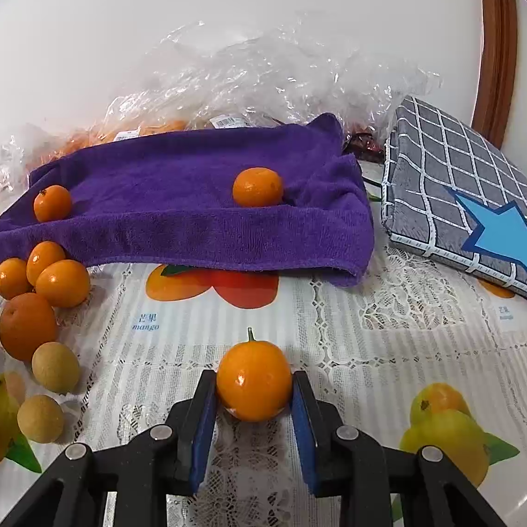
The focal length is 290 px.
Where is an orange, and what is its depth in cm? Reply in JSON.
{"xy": [254, 375], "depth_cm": 10.0}
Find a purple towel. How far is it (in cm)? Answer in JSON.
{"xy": [151, 199], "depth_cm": 24.2}
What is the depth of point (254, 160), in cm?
29.5
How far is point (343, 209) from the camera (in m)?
0.173
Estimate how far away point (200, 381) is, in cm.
10.5
